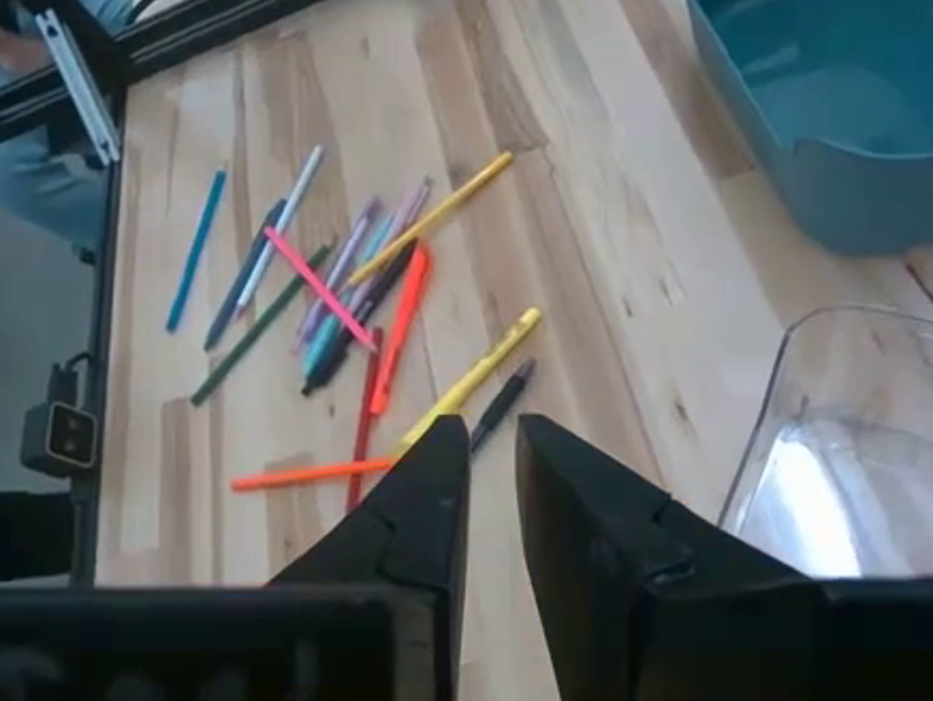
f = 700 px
**Question:** Should the camera pan right to bring the orange stick at <323, 473> to the centre of the shot?
**Answer:** no

**Question:** Calling sorted(objects, key=lambda o: o.y) on pixel coordinates with y pointing down, which is first, the red pen at <417, 272> or the black pen at <513, 390>?
**Answer:** the red pen

**Question:** Suppose a robot labels objects in order along a horizontal pass, and the orange stick at <323, 473> gets a later label than the black pen at <513, 390>. Did it start at the left or right?
**Answer:** right

**Question:** Picture a shutter sliding down over the image from the top. Which gets covered first: the orange stick at <323, 473> or the red pen at <417, 272>?
**Answer:** the red pen

